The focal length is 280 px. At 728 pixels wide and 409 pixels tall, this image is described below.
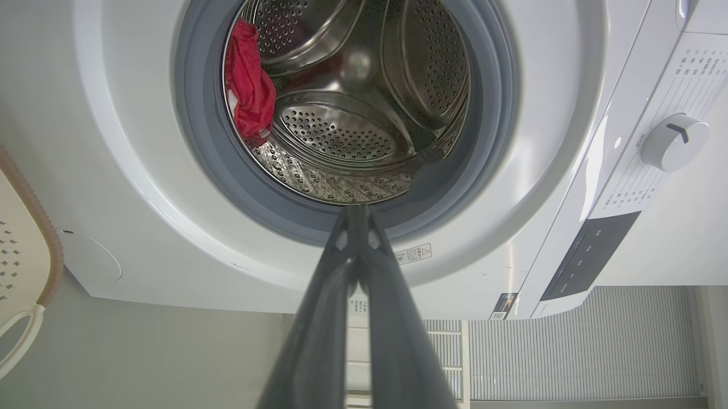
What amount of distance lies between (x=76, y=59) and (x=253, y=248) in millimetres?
277

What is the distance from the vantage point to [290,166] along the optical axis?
0.67 metres

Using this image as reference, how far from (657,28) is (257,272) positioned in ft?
1.66

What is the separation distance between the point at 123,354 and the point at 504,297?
74.5cm

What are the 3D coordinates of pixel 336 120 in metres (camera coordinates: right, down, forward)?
(-0.064, -0.192, 0.704)

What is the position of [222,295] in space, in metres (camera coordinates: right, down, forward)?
(-0.217, 0.153, 0.433)

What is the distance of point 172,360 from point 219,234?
568mm

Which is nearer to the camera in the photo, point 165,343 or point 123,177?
point 123,177

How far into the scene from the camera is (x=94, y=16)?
24.1 cm

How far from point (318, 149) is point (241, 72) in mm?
367

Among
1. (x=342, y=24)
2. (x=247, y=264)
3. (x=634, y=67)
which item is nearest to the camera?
(x=634, y=67)

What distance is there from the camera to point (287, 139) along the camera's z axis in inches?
28.06

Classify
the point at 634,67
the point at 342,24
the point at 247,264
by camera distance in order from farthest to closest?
1. the point at 342,24
2. the point at 247,264
3. the point at 634,67

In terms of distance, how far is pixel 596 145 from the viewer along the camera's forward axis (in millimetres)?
279

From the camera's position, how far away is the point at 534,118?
281mm

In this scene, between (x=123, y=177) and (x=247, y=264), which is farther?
(x=247, y=264)

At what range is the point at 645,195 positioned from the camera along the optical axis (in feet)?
1.05

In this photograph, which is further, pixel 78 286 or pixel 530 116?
pixel 78 286

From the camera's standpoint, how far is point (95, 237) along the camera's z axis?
1.245 feet

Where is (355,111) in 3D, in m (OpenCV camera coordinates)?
(-0.017, -0.210, 0.684)

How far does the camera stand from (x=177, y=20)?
0.25 metres

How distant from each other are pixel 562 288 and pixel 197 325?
35.75 inches

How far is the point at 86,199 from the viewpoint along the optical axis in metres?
0.34
